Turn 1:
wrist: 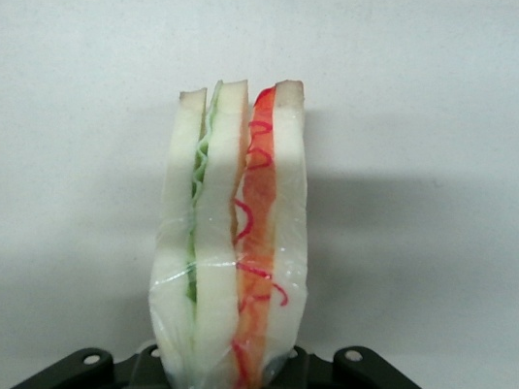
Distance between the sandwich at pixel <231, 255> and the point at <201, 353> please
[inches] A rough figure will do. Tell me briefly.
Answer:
Estimated: 1 inch.
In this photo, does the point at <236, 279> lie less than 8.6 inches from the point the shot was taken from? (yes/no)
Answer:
Yes.
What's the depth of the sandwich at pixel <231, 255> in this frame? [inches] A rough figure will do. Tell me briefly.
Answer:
Close to 5 inches.
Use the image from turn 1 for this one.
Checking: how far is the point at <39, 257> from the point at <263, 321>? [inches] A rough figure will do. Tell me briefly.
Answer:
They're about 6 inches apart.
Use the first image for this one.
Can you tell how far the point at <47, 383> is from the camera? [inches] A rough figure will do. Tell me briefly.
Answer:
The camera is 4 inches from the point at <47, 383>.
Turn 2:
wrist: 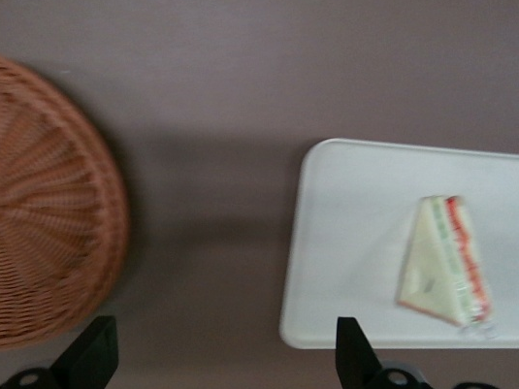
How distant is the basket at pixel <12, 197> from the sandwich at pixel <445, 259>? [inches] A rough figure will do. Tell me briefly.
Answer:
Estimated: 18 inches.
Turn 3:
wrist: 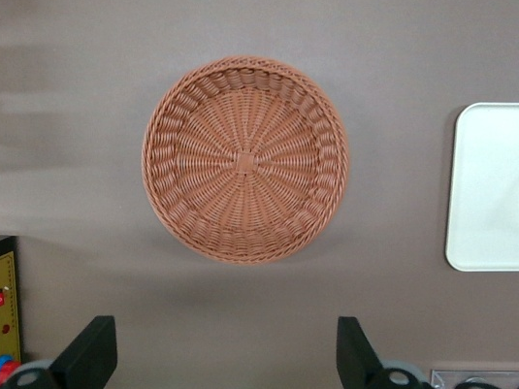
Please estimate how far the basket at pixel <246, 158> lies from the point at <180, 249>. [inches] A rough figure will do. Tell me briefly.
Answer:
Estimated: 7 inches.
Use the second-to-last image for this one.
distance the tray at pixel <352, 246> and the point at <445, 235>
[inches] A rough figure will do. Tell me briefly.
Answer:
roughly 4 inches
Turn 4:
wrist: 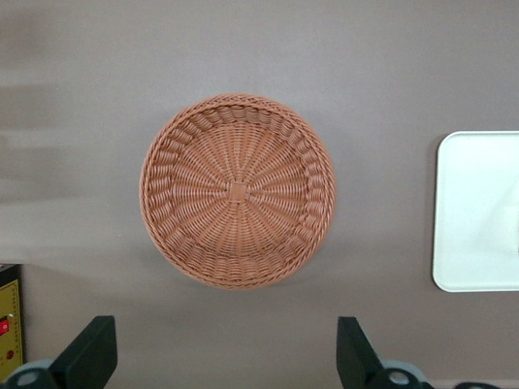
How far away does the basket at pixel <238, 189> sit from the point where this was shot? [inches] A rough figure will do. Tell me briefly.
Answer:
The basket at pixel <238, 189> sits about 24 inches away.
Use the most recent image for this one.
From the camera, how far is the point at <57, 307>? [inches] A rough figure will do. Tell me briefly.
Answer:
Roughly 25 inches.
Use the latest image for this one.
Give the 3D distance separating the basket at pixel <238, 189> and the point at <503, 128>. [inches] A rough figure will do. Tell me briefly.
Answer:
Estimated: 17 inches.
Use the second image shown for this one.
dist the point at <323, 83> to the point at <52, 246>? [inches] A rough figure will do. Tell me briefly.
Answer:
Somewhere around 13 inches.
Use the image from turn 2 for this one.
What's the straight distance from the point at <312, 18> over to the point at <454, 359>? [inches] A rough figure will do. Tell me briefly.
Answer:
They're about 19 inches apart.
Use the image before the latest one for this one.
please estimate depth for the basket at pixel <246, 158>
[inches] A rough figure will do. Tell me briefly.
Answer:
I'd say 23 inches.
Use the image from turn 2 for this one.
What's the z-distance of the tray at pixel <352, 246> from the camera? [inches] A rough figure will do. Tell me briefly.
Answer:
Close to 18 inches.
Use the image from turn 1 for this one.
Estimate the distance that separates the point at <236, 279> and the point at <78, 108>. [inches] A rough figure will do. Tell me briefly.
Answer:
About 5 inches.
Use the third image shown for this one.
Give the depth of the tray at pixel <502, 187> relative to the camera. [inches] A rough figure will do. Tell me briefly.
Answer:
Roughly 23 inches from the viewpoint.
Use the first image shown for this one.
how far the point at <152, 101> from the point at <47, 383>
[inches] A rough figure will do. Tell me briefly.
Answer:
It's about 5 inches.
